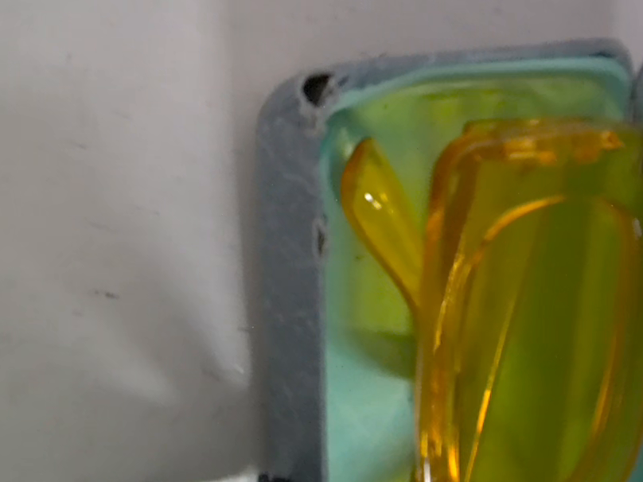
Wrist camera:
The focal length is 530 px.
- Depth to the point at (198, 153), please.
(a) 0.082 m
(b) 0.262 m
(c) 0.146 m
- a
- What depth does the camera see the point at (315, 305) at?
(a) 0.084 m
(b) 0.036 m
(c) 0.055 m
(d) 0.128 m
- a
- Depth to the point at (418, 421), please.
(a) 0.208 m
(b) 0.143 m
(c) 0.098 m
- c
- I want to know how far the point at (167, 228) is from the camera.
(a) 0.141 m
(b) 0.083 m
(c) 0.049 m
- b
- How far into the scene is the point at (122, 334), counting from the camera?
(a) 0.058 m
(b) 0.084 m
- b
